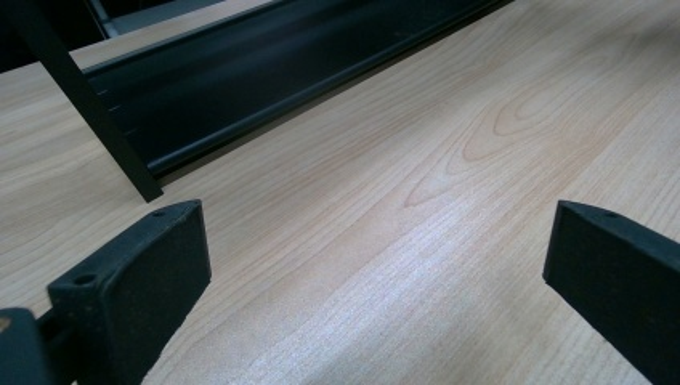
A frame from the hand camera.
Relative to the spot at pixel (271, 244), how far back does the spot at pixel (404, 170) sit?
By about 3.8 centimeters.
Please report the distance between the lens and the spot at pixel (528, 55).
37.9 centimeters, roughly.
what's the real distance the spot at pixel (404, 170) to the spot at pixel (536, 167)
Looks like 9.4 centimeters.
The spot at pixel (154, 196) nearer to the lens than the spot at pixel (210, 56)? Reply YES or NO.
YES
i need the depth for the spot at pixel (536, 167)
Its depth is about 25.1 centimeters.
